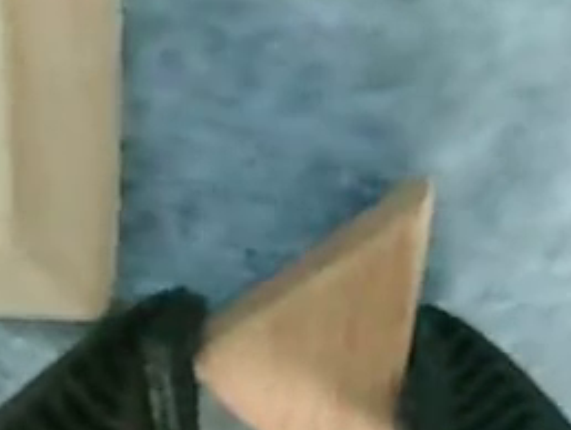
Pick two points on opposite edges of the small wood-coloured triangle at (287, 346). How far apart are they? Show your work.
Physical span: about 2.2 cm
Endpoints: (204, 334), (405, 363)
Span in the image = sqrt((405 - 204)^2 + (363 - 334)^2) = 203 px
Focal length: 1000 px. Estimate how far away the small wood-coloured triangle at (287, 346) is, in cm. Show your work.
Distance from the camera = focal length * physical span / span in the image = 1000 * 2.2 / 203 = 10.8 cm
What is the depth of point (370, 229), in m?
0.10
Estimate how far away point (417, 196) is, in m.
0.10
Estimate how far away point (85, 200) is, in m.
0.10
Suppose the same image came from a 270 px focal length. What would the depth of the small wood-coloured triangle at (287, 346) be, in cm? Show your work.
Distance from the camera = focal length * physical span / span in the image = 270 * 2.2 / 203 = 2.9 cm
